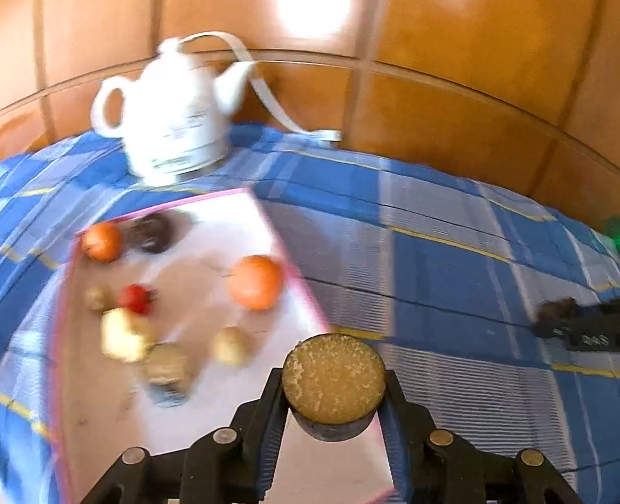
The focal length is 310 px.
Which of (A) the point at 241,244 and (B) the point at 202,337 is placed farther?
(A) the point at 241,244

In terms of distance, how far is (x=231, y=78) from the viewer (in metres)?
0.36

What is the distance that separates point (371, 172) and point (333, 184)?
8.4 cm

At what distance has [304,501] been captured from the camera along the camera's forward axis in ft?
0.43

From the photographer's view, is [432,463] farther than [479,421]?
No

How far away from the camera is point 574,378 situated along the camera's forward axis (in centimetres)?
20.4

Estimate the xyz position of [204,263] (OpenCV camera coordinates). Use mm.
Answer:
(-95, 9, 269)

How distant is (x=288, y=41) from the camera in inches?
16.90

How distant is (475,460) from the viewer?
55 millimetres

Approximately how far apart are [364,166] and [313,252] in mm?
232

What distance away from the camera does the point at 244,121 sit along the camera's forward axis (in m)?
0.54

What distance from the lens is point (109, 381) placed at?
17.2cm

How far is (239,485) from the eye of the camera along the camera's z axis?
0.06 meters

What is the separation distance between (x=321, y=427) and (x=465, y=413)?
0.15 metres

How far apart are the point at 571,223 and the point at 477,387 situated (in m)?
0.53

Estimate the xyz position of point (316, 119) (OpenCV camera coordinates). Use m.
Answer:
(0.008, -0.237, 0.516)

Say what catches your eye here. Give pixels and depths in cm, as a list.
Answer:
- white electric kettle [172,116]: 33.2 cm
- dark round fruit [151,232]: 26.6 cm
- red fruit [136,297]: 20.7 cm
